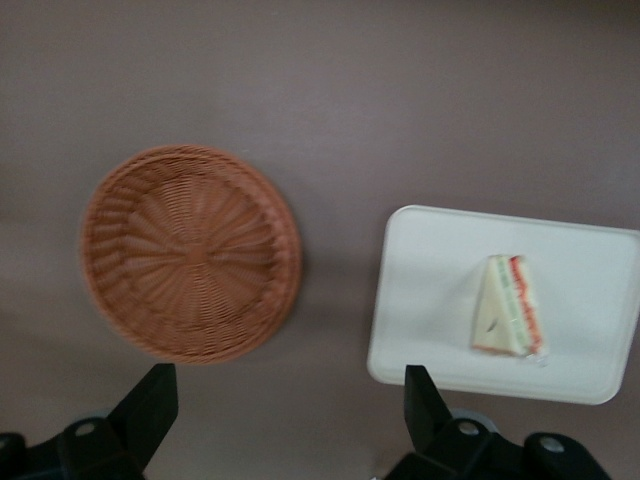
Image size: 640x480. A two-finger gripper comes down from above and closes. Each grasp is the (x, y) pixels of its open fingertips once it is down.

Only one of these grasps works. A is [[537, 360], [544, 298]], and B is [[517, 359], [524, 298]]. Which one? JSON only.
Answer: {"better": "B", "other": "slips"}

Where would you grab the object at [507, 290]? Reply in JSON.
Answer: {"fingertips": [[488, 336], [548, 338]]}

